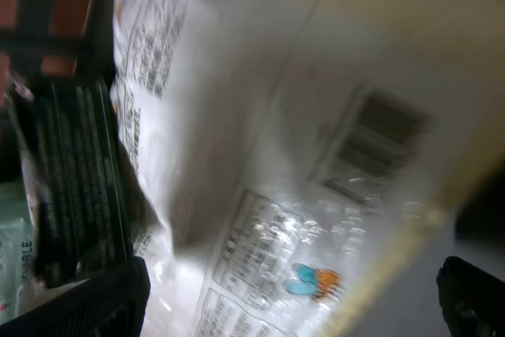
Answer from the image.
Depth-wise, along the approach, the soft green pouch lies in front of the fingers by 1.3 inches.
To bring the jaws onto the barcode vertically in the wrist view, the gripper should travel 1.8 inches up.
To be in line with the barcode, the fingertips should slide 0.8 inches to the right.
